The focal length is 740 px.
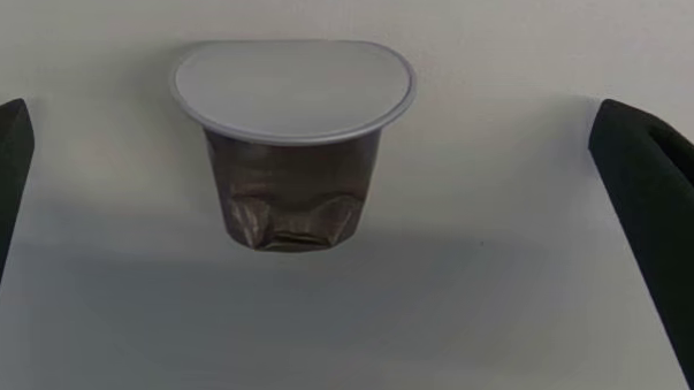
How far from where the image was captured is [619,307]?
148 millimetres

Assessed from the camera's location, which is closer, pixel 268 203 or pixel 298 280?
pixel 268 203

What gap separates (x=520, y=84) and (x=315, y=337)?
6.0cm

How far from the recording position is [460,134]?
0.444 ft

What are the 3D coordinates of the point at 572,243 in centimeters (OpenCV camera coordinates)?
(4.1, 0.9, 14.3)

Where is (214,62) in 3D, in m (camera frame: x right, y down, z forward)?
(-0.021, -0.021, 0.116)

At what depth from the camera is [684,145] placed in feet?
0.36

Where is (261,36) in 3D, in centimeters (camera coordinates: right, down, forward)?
(-1.5, -2.7, 12.6)

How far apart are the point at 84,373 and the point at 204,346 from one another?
24 millimetres

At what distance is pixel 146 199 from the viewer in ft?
0.43

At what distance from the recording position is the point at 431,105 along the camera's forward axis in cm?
13.3

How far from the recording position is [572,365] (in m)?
0.15

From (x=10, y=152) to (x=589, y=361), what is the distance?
0.370ft

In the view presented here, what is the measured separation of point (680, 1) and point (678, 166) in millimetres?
41

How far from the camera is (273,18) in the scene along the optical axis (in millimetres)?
126

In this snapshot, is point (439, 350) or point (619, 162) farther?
point (439, 350)

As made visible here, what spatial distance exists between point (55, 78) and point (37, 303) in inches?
1.67

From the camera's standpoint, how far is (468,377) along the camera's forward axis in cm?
14.8

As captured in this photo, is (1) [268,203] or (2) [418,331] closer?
(1) [268,203]

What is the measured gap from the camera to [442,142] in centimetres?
13.5
